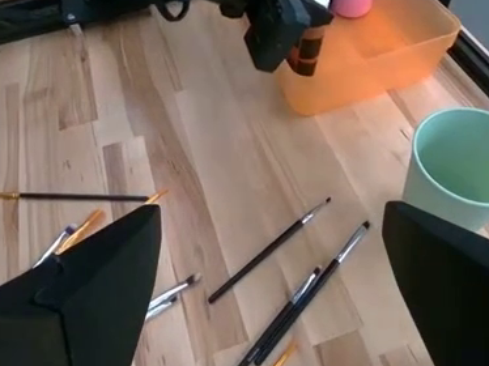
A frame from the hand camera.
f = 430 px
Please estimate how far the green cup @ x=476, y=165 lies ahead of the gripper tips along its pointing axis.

21.0 cm.

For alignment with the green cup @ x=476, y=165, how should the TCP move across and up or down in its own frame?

Right: 17.6 cm / down: 7.6 cm.

